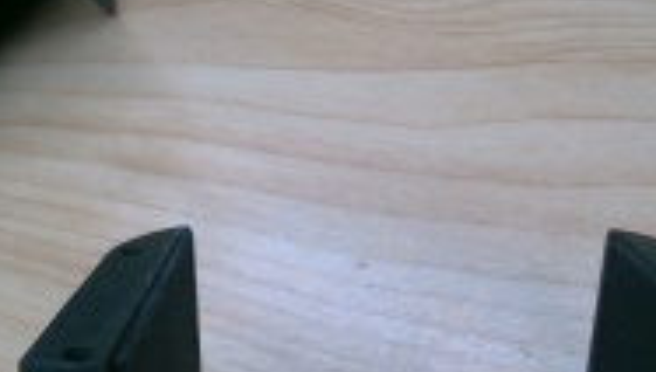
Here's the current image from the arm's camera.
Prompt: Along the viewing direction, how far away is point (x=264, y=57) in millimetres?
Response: The depth is 178 mm.

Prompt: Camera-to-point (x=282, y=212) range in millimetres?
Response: About 151 mm.

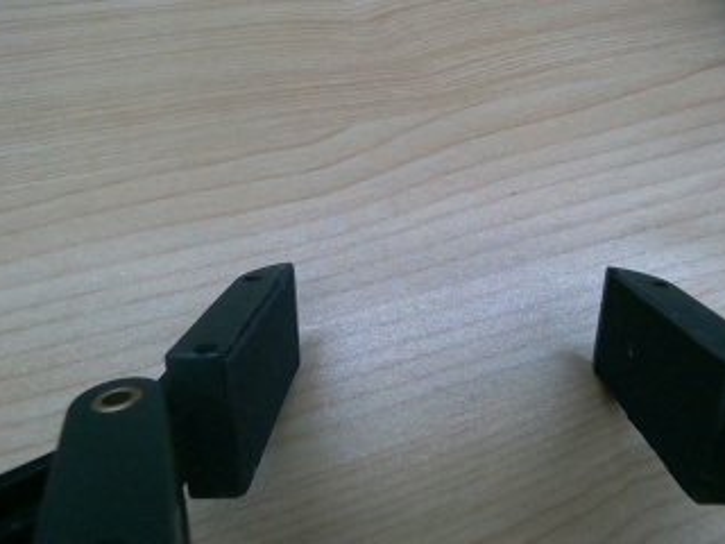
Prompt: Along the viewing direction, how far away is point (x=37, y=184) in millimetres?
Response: The depth is 142 mm.

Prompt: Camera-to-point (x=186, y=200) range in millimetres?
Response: About 136 mm.

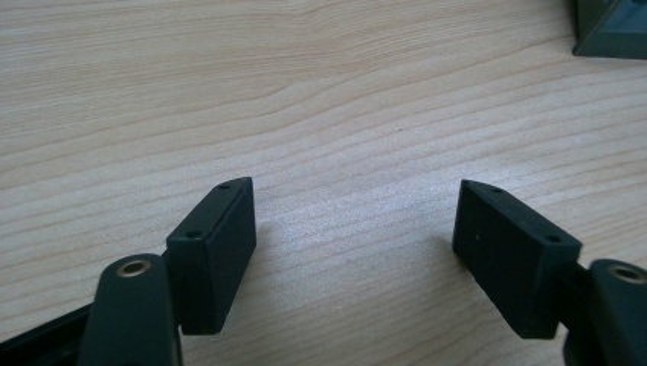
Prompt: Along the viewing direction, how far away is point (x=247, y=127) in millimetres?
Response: The depth is 135 mm.

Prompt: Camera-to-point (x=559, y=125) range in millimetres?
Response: About 136 mm.

